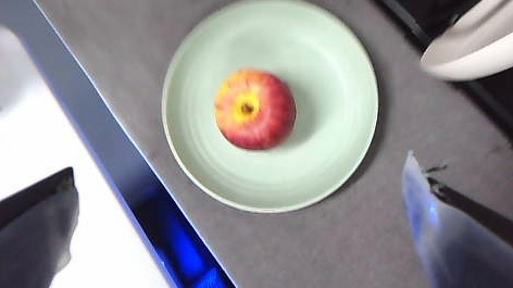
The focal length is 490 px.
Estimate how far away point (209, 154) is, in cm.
46.0
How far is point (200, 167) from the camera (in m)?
0.455
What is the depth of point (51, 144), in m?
0.491
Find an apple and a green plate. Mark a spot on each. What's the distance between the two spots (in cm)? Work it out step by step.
Apple: pixel (253, 103), depth ≈ 41.0 cm
Green plate: pixel (283, 36), depth ≈ 48.6 cm
Offset in the image plane ≈ 7.1 cm
Depth offset = 48.6 - 41.0 = 7.6 cm
Distance = sqrt(offset in the image plane^2 + depth offset^2) = sqrt(7.1^2 + 7.6^2) = 10.4 cm
